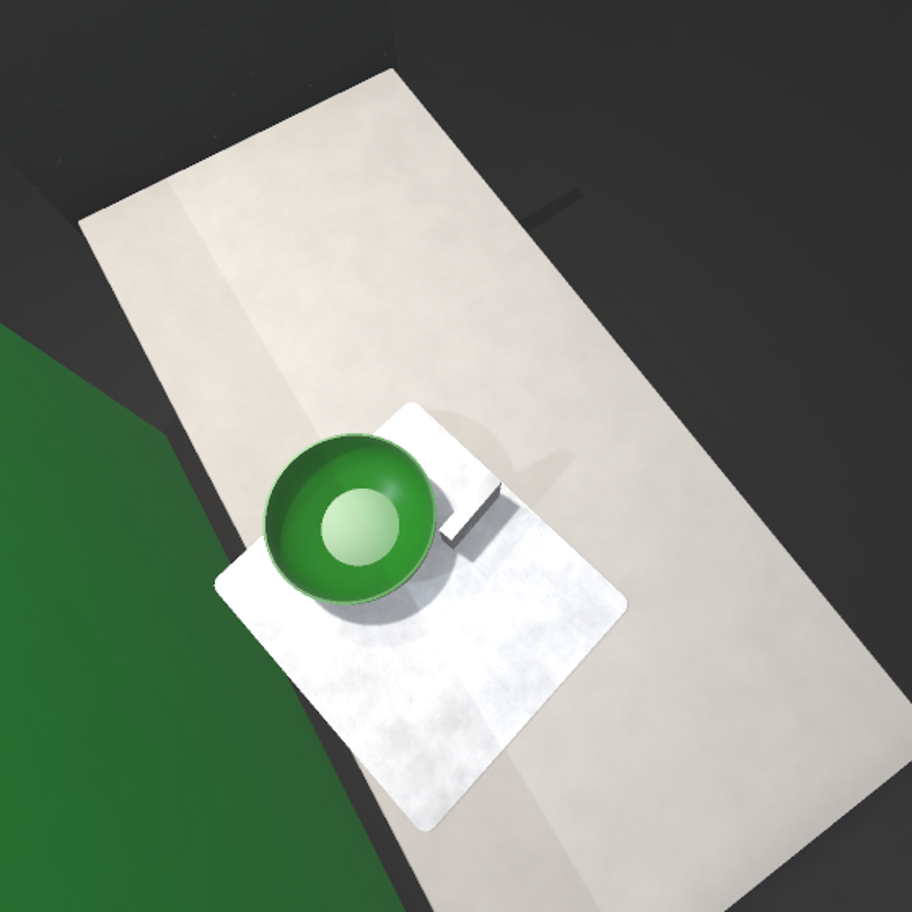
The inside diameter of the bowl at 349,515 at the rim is 207 mm.
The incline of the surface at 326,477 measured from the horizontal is 39°.
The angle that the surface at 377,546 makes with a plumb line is 90°.
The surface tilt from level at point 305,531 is 34°.
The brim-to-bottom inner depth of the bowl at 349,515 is 73 mm.
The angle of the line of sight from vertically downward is 18°.
